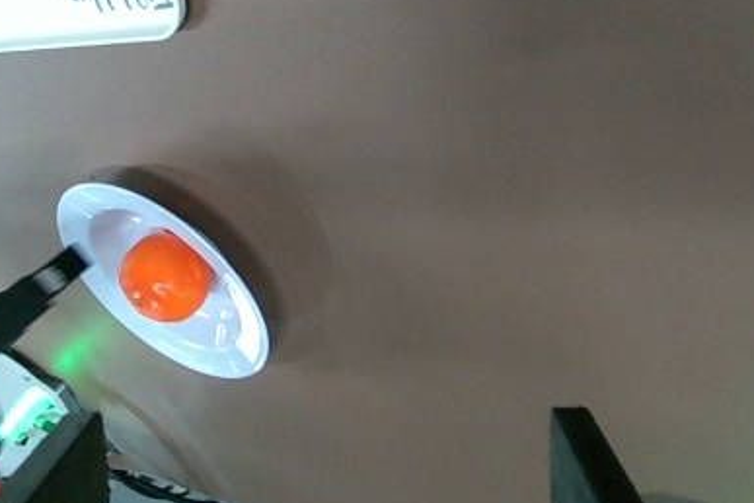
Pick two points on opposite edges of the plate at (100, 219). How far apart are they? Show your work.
True span ≈ 21.4 cm
Opposite edges: (72, 189), (254, 371)
Span in the image = √((254 − 72)² + (371 − 189)²) = 257 px
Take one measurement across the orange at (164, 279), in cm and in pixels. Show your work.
True span ≈ 7.1 cm
Opposite edges: (133, 248), (195, 310)
Span in the image = √((195 − 133)² + (310 − 248)²) = 88 px
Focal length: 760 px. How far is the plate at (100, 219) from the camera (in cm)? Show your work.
Distance = focal length × true span / span in the image = 760 × 21.4 / 257 = 63.3 cm
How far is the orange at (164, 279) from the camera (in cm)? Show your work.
Distance = focal length × true span / span in the image = 760 × 7.1 / 88 = 61.3 cm
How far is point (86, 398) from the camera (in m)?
1.02
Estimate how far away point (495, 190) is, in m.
0.43
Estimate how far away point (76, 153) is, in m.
0.64
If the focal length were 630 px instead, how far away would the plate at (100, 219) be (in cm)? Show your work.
Distance = focal length × true span / span in the image = 630 × 21.4 / 257 = 52.5 cm
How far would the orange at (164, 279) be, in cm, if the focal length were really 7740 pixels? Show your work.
Distance = focal length × true span / span in the image = 7740 × 7.1 / 88 = 624.5 cm
